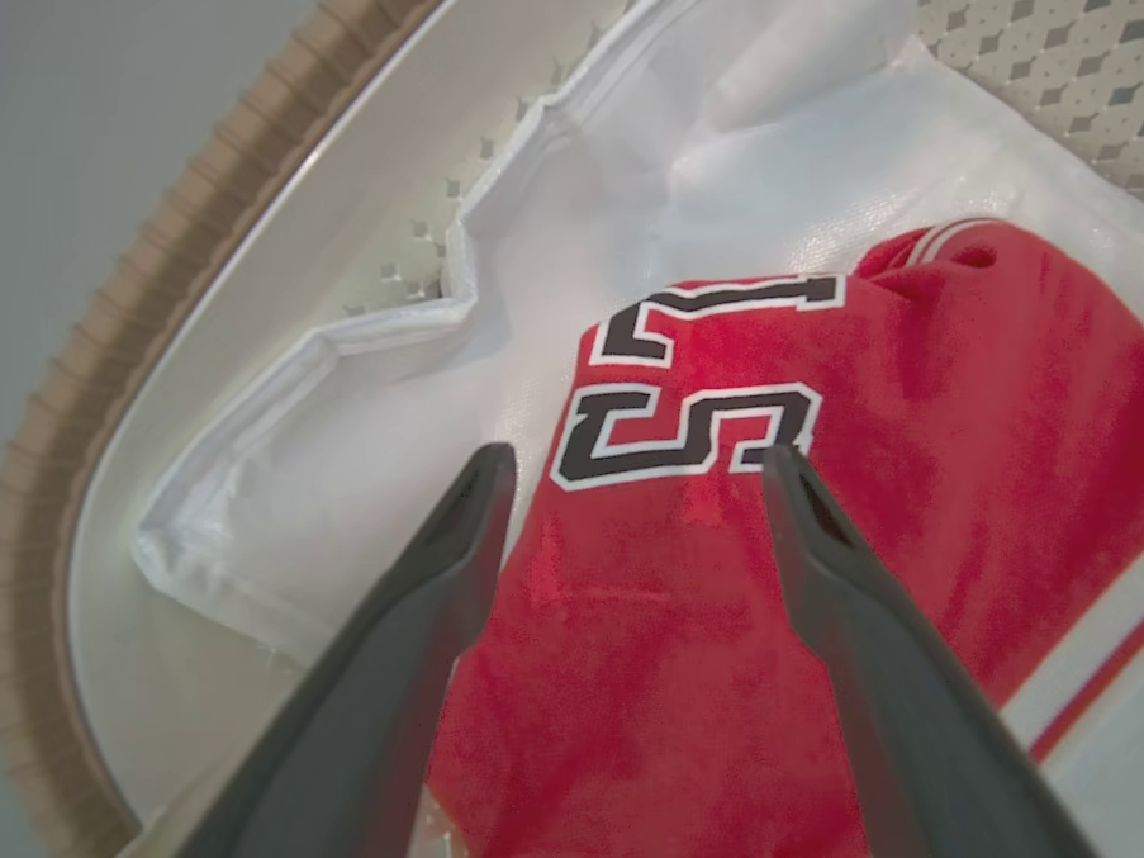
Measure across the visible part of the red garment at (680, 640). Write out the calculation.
True size ~ 20.2 cm
Endpoints: (469, 850), (1067, 257)
Size in the image = sqrt((1067 - 469)**2 + (850 - 257)**2) = 842 px
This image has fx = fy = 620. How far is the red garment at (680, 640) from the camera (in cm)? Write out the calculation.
Depth = focal length * true size / size in the image = 620 * 20.2 / 842 = 14.9 cm
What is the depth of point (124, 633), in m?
0.110
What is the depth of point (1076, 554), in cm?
13.4
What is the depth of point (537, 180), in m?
0.160
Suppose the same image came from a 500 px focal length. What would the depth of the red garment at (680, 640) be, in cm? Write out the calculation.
Depth = focal length * true size / size in the image = 500 * 20.2 / 842 = 12.0 cm
